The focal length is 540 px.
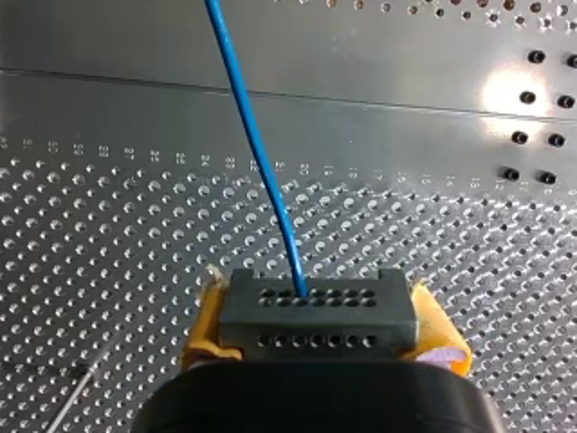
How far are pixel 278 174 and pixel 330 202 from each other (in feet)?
0.161

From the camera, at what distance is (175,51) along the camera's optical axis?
41.6 cm

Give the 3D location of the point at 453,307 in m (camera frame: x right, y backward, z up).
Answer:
(0.145, -0.471, -0.080)

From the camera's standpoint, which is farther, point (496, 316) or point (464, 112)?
point (496, 316)

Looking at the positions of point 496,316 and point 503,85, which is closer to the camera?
point 503,85

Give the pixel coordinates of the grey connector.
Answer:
(318, 314)

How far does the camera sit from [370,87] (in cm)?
41.9

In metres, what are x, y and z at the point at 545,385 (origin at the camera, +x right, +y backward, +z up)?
(0.237, -0.491, -0.156)

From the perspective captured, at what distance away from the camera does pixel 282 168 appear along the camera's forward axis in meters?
0.440

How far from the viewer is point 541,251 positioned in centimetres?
45.3

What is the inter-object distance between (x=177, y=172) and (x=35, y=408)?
269mm

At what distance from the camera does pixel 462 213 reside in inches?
17.55

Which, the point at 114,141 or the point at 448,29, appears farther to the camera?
the point at 114,141

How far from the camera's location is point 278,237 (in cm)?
45.7

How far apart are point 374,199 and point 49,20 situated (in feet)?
0.920

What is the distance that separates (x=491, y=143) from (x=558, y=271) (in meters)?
0.130

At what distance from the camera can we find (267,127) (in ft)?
1.413

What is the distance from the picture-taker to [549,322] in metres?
0.472
